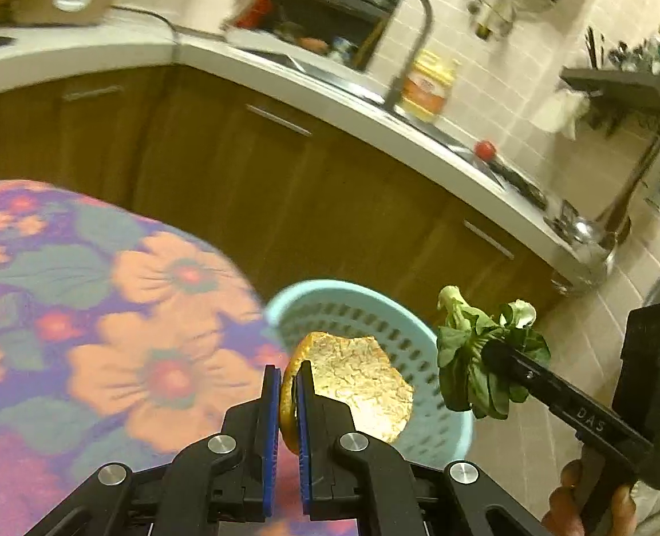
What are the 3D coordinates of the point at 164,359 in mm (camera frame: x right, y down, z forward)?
(-106, 59, 204)

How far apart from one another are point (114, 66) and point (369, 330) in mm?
610

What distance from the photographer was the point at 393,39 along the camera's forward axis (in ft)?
3.298

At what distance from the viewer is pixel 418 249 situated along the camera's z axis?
757mm

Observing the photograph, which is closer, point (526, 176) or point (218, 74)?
point (218, 74)

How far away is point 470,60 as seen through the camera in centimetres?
98.0

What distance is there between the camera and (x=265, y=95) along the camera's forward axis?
651mm

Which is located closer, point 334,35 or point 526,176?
point 526,176

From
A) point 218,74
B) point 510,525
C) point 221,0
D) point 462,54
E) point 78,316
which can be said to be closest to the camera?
point 510,525

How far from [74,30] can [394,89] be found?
84.5 cm

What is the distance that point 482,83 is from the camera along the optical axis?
3.319ft

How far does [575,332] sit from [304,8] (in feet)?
4.313

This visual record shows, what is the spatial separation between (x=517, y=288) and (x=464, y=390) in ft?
2.019

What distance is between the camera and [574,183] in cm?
87.1

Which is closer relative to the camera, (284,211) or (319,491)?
(319,491)

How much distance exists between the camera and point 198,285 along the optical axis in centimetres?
26.3

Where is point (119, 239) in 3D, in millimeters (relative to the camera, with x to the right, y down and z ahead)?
(-174, -26, 256)

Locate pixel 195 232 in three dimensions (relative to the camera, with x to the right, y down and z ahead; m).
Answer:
(-0.345, -0.095, 0.861)

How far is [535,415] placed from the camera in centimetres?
61.9

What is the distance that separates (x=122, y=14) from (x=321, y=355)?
1.153m

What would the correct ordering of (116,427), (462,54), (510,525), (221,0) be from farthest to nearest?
(462,54) → (221,0) → (116,427) → (510,525)

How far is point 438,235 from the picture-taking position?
730mm

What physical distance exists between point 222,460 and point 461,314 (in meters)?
0.220
